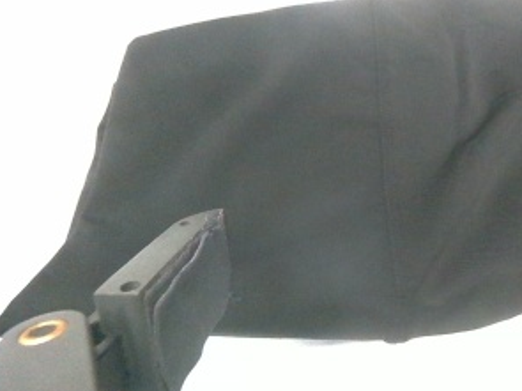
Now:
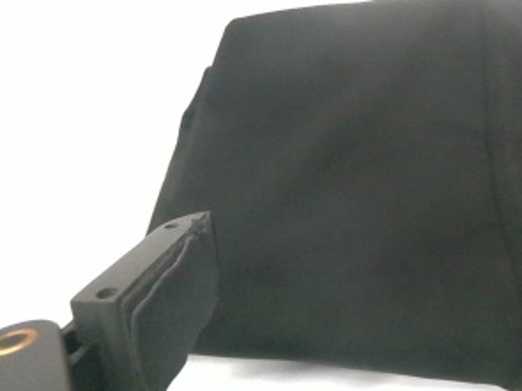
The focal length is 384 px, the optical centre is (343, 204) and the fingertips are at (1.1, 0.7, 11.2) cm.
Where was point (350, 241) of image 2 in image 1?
[251, 228]
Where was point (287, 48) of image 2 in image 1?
[189, 60]
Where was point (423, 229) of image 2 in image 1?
[316, 212]
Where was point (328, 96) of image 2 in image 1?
[230, 100]
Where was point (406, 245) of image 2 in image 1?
[299, 227]
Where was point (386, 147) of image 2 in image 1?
[285, 142]
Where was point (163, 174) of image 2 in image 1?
[81, 181]
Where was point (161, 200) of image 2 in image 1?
[82, 203]
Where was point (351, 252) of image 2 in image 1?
[251, 237]
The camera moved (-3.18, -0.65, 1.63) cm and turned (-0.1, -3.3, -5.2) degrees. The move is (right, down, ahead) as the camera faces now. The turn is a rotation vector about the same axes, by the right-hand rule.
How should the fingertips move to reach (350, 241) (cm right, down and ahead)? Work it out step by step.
Same point in image 1: (251, 228)
Lens distortion: small
With the camera's turn undone = (251, 228) rotated by (0.1, 3.3, 5.2) degrees = (272, 220)
Parallax in x = 272 - 350 = -78 px
Pixels from centre = 272 - 343 = -71 px
Depth = (focal length · move right - pixels from centre · move ahead) / parallax = (384 · (-3.18) - (-71) · 1.63) / (-78) = (-1221.12 - (-115.73)) / (-78) = -1105.39 / (-78) = 14.2 cm
Right of the camera = (x - centre x) · depth / focal length = (350 - 343) · 14.2 / 384 = 0.3 cm
Down from the camera = (y - centre y) · depth / focal length = (241 - 204) · 14.2 / 384 = 1.4 cm
From the fingertips = (right, down, depth) - fingertips = (0.3, 1.4, 14.2) - (1.1, 0.7, 11.2) = (-0.8, 0.7, 3.0) cm
Between the fingers? no
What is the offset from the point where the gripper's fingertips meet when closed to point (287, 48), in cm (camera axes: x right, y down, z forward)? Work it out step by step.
Same point in image 1: (189, 60)
Lens distortion: small
With the camera's turn undone = (189, 60) rotated by (0.1, 3.3, 5.2) degrees = (227, 50)
Parallax in x = 227 - 287 = -60 px
Pixels from centre = 227 - 343 = -116 px
Depth = (focal length · move right - pixels from centre · move ahead) / parallax = (384 · (-3.18) - (-116) · 1.63) / (-60) = (-1221.12 - (-189.08)) / (-60) = -1032.04 / (-60) = 17.2 cm
Right of the camera = (x - centre x) · depth / focal length = (287 - 343) · 17.2 / 384 = -2.5 cm
Down from the camera = (y - centre y) · depth / focal length = (48 - 204) · 17.2 / 384 = -7.0 cm
From the fingertips = (right, down, depth) - fingertips = (-2.5, -7.0, 17.2) - (1.1, 0.7, 11.2) = (-3.6, -7.7, 6.0) cm
Between the fingers? no
